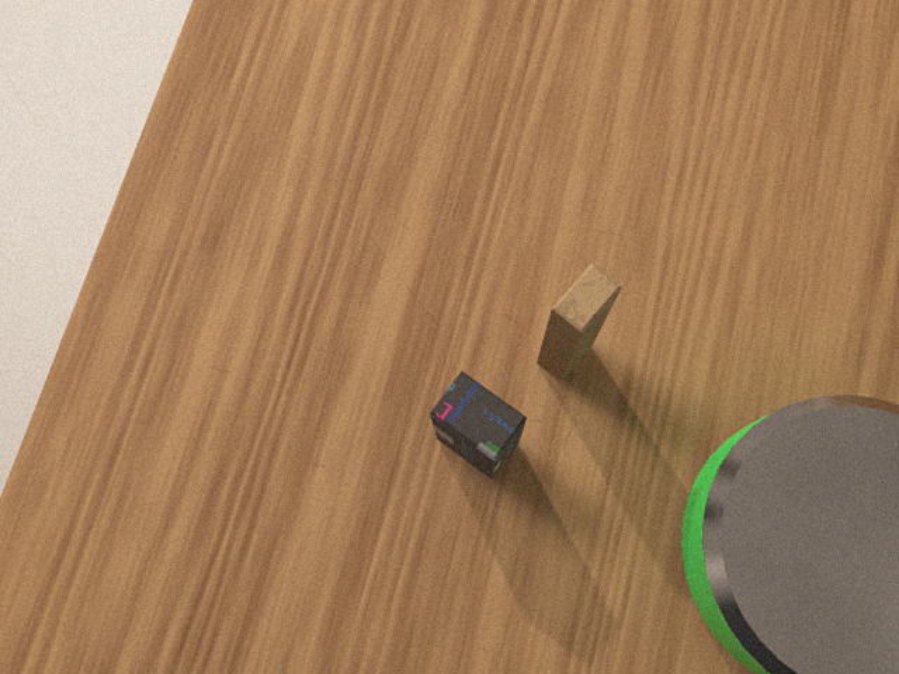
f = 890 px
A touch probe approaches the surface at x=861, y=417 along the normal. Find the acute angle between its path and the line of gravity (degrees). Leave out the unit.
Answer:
0
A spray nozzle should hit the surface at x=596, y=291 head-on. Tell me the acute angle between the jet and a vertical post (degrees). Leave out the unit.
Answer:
0
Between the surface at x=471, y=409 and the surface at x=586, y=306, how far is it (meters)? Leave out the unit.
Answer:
0.041
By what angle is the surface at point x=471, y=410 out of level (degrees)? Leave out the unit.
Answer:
0
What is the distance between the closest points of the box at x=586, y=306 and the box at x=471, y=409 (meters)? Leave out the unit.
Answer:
0.024
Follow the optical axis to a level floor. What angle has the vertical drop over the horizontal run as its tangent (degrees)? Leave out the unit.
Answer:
75
